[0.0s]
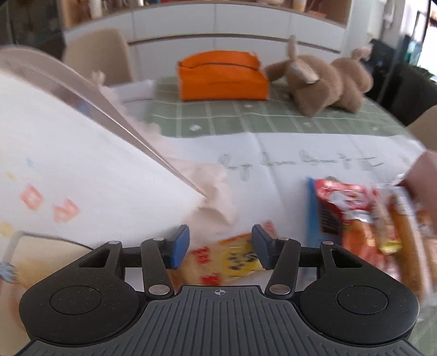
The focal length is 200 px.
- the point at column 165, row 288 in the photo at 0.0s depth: 6cm
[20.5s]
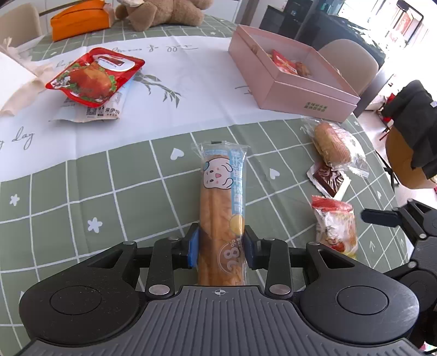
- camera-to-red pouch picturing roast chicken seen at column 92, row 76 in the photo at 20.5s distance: 19cm
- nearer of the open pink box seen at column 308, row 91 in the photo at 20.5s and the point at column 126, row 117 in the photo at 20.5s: The point at column 126, row 117 in the photo at 20.5s
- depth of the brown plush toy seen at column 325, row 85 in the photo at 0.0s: 29cm
